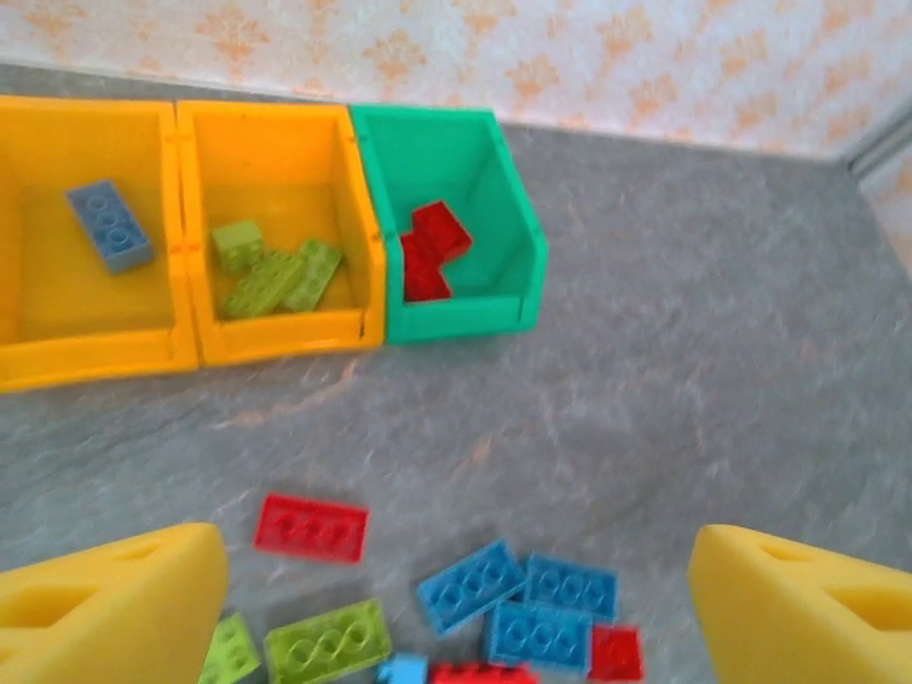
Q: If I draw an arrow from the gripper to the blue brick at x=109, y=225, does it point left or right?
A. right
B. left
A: B. left
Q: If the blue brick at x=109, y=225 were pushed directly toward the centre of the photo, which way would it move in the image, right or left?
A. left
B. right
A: B. right
